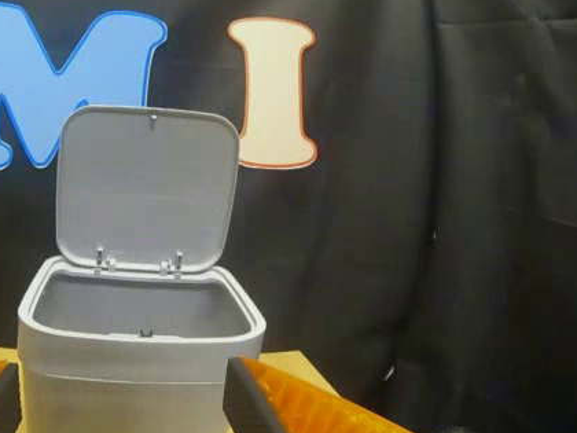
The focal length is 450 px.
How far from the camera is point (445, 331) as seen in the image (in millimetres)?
838

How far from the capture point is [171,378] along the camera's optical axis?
0.30 m

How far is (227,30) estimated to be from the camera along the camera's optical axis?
685 millimetres

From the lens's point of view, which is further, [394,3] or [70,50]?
[394,3]

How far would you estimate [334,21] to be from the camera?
2.554 feet

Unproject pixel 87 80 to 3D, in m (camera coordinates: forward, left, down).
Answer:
(0.588, 0.298, -0.239)

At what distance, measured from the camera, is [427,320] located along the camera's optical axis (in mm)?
868

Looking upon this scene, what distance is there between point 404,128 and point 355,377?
23.57 inches

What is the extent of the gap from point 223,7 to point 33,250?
570 mm

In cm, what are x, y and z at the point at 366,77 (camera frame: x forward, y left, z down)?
(81.8, -16.9, -29.5)

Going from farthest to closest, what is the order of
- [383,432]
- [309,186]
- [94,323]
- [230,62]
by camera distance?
[309,186], [230,62], [94,323], [383,432]

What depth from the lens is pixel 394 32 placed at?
83.3 centimetres

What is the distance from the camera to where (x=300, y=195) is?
2.612 feet

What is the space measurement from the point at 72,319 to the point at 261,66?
551 millimetres

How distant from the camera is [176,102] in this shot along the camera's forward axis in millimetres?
665

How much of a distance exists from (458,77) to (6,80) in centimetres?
85.2

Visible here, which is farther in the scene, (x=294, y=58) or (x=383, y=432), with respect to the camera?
(x=294, y=58)

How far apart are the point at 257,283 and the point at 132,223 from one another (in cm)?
38.4

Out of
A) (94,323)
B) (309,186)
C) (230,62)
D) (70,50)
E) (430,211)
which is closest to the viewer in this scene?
(94,323)

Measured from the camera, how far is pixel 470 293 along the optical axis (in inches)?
31.94

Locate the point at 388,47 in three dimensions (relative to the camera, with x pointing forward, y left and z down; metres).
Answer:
(0.829, -0.230, -0.373)

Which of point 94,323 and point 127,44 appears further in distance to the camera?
point 127,44

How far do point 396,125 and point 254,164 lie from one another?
0.32 m
